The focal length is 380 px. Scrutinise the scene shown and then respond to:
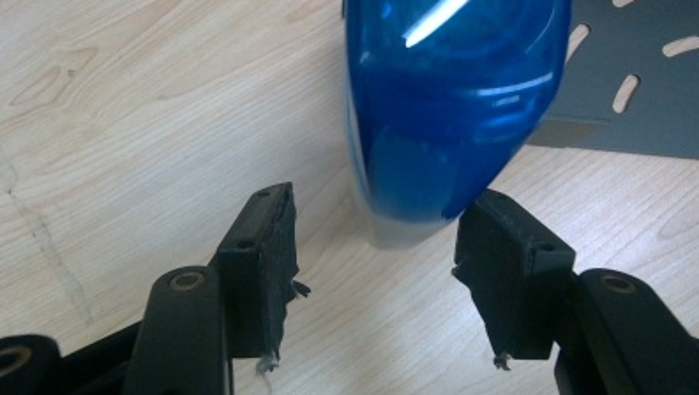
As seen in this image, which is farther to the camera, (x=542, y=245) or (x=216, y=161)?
(x=216, y=161)

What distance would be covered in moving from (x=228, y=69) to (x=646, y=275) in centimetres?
26.2

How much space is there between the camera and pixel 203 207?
0.216 metres

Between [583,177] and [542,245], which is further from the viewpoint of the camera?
[583,177]

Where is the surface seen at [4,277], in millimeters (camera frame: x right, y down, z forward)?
(-196, 46, 212)

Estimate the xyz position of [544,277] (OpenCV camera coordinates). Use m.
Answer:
(0.038, 0.016, 0.076)

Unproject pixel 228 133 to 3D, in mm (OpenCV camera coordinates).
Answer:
(-70, -37, 222)

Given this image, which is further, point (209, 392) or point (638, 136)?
point (638, 136)

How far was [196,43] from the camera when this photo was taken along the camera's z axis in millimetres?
230

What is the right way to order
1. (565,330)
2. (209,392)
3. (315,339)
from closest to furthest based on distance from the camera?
(209,392) → (565,330) → (315,339)

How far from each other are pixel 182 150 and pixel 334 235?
101mm

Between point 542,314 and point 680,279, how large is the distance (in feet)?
0.628

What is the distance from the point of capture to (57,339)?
0.680 feet

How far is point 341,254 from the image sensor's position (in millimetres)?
211

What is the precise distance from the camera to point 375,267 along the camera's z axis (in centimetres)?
21.0

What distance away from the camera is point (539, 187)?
0.216 m

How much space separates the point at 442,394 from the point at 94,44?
0.287 m

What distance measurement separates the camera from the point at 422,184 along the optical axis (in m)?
0.064

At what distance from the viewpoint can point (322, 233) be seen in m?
0.213

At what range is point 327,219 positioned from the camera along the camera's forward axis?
21.4cm

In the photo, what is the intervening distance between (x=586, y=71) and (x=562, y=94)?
20mm

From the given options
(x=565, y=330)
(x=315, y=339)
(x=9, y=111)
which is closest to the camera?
(x=565, y=330)

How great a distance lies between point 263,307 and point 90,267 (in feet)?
0.614
